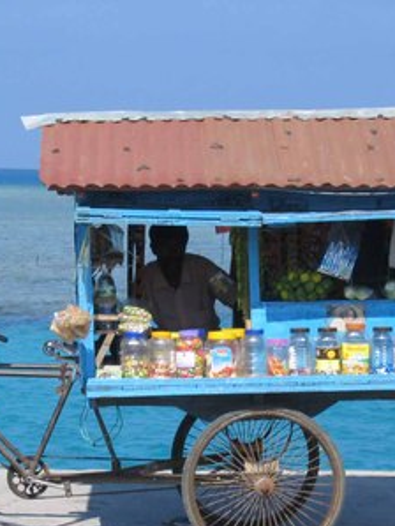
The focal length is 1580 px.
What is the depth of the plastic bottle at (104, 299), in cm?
756.2
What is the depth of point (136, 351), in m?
7.348
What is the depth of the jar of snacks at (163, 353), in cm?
735.9
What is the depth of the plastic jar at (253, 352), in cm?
732.8
